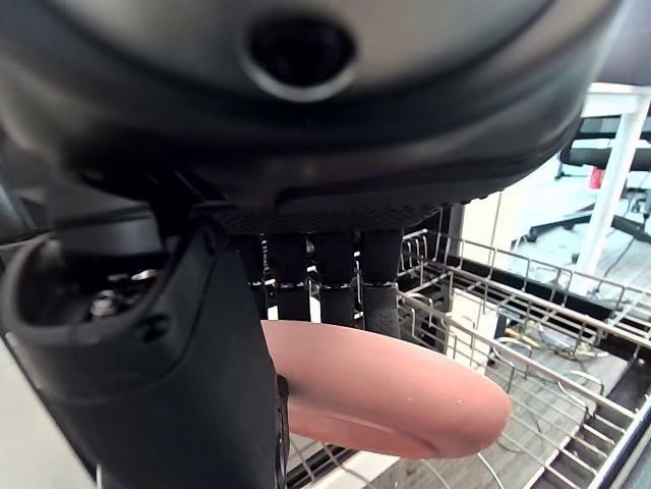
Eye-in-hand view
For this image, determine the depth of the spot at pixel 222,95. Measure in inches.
Its depth is about 1.9 inches.
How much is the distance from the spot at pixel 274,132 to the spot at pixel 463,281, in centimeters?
Somewhere around 60.9 centimeters.
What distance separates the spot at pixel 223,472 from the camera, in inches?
Approximately 2.6 inches.
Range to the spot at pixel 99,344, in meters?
Looks like 0.047 meters.
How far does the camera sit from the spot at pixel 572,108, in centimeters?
The depth is 6.0 centimeters.
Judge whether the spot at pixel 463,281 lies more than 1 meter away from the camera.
no
